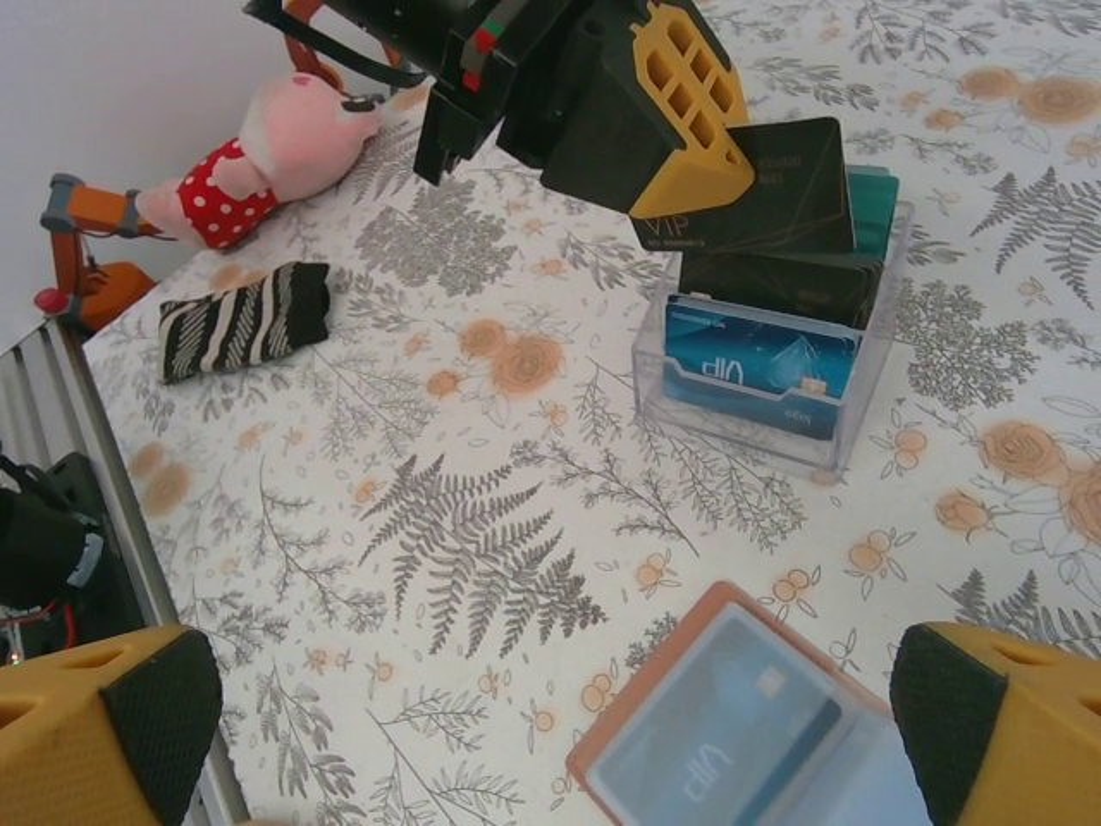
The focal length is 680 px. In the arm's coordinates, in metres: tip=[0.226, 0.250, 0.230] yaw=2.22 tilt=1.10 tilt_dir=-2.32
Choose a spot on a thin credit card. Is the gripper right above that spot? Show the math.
Thin credit card: at (793, 210)
Spot straight below the gripper: (734, 798)
Offset right in the image: about 0.061 m
Offset up in the image: about 0.165 m
Image right, in the arm's axes = (cos(yaw), sin(yaw)) = (cos(2.22), sin(2.22)) = (-0.605, 0.797)
Image up, in the arm's axes = (-sin(yaw), cos(yaw)) = (-0.797, -0.605)
Move = offset right * image right + offset up * image up = 0.061 * (-0.605, 0.797) + 0.165 * (-0.797, -0.605) = (-0.168, -0.051) m
Target = tip + move = (0.226, 0.250) + (-0.168, -0.051) = (0.058, 0.199) m
Distance to move = sqrt((-0.168)^2 + (-0.051)^2) = 0.176 m
Lined up (within 0.02 m)? 0.176 >= 0.02, so no
